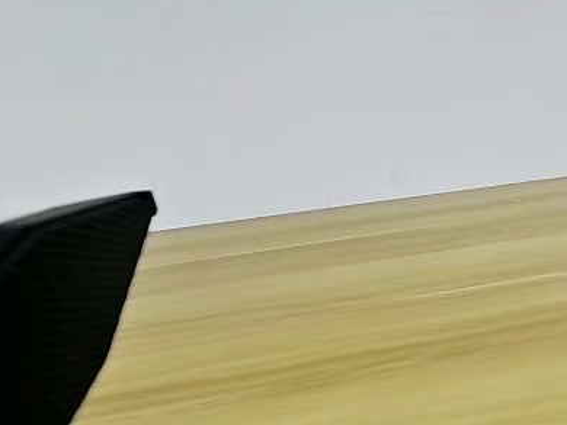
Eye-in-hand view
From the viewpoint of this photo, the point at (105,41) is 61.8 centimetres away.
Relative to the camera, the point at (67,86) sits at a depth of 63.3 centimetres.
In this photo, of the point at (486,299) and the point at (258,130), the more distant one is the point at (258,130).
